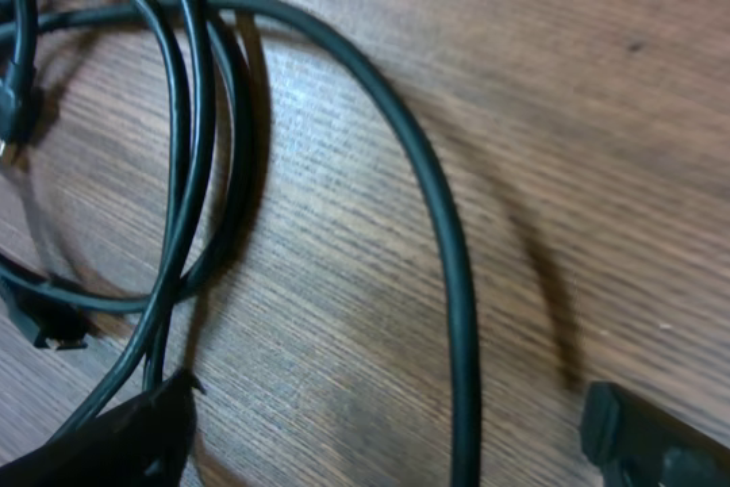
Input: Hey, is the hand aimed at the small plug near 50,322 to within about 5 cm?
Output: no
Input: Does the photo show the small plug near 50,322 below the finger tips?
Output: no
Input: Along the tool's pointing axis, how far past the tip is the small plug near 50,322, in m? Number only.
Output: 0.049
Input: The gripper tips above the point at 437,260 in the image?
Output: no
